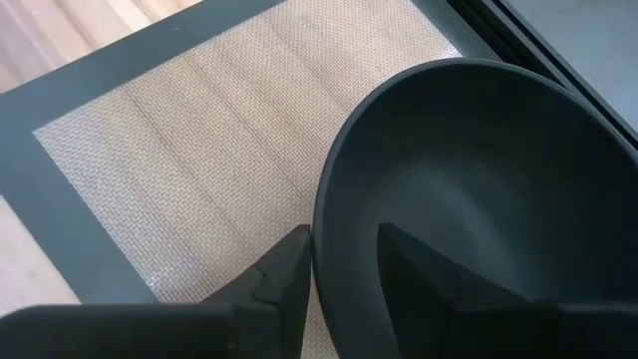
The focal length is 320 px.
- the black bowl at (478, 189) along-axis offset from the jaw tips: 4.6 centimetres.
- side shift to align with the black bowl at (478, 189): Right: 6.7 centimetres.
